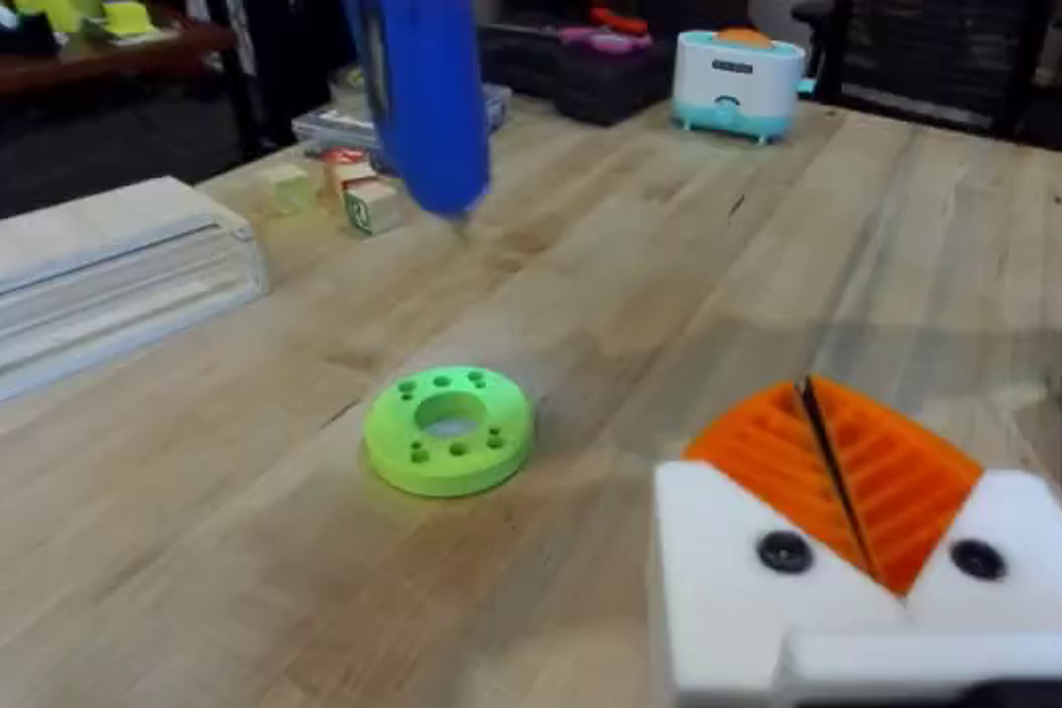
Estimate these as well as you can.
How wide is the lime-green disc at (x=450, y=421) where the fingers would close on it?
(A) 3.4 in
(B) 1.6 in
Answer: (A) 3.4 in
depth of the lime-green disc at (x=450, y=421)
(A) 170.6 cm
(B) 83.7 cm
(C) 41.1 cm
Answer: (C) 41.1 cm
